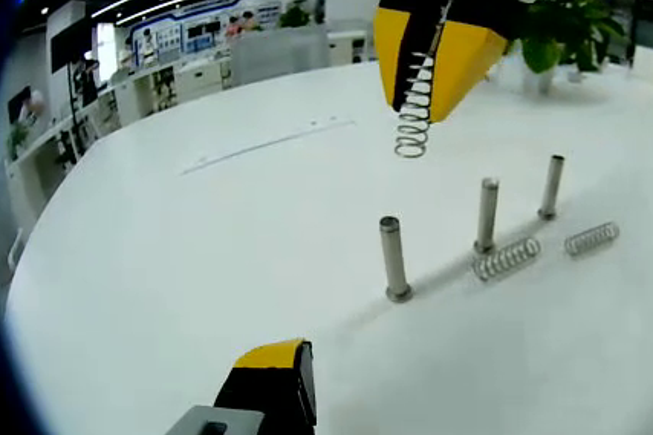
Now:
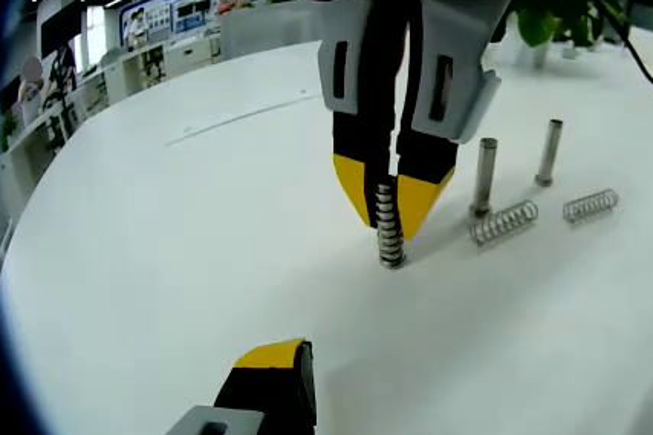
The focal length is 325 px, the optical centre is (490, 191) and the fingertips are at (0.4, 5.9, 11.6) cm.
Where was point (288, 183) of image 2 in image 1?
[299, 216]
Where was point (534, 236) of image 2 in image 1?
[537, 271]
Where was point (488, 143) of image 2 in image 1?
[490, 183]
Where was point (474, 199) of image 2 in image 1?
[479, 237]
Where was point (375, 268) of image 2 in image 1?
[382, 302]
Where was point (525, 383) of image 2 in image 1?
[526, 408]
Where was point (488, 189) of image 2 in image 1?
[492, 227]
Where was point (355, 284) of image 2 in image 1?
[362, 316]
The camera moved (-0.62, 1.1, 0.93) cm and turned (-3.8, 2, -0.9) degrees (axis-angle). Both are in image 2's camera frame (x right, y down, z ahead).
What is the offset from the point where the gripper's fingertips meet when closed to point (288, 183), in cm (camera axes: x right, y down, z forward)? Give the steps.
Match in image 1: (299, 216)
Lens distortion: too large to triangulate
Estimated depth ~ 24.2 cm
Right of the camera ~ -17.5 cm
Down from the camera ~ -0.7 cm
Offset = (right, down, depth) - fingertips = (-17.5, -0.7, 24.2) - (0.4, 5.9, 11.6) = (-17.9, -6.6, 12.6) cm
Between the fingers? no
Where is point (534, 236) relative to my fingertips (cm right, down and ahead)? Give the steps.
Match in image 1: (537, 271)
Lens distortion: too large to triangulate
Estimated depth ~ 22.9 cm
Right of the camera ~ 3.2 cm
Down from the camera ~ 3.3 cm
Offset = (right, down, depth) - fingertips = (3.2, 3.3, 22.9) - (0.4, 5.9, 11.6) = (2.8, -2.6, 11.3) cm
Between the fingers? no
